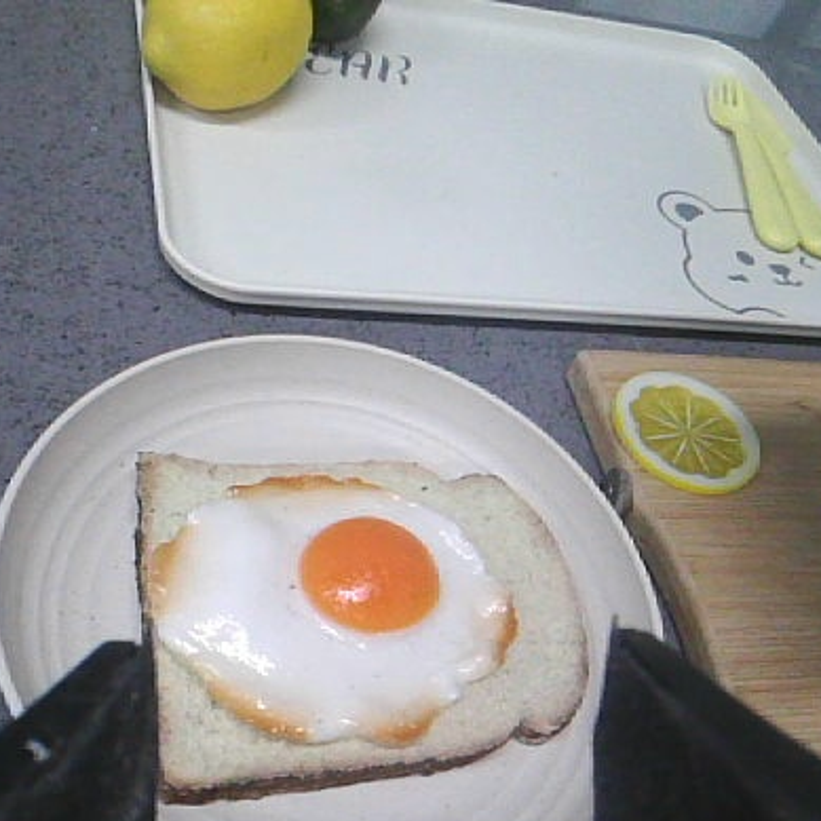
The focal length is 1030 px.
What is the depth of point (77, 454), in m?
0.32
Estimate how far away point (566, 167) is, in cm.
52.9
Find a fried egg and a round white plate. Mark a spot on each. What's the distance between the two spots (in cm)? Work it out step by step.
Fried egg: at (366, 575), depth ≈ 30.0 cm
Round white plate: at (74, 486), depth ≈ 31.8 cm
Offset across the image ≈ 9.3 cm
Depth offset = 31.8 - 30.0 = 1.8 cm
Distance = √(offset across the image² + depth offset²) = √(9.3² + 1.8²) = 9.5 cm
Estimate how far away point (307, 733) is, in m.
0.27
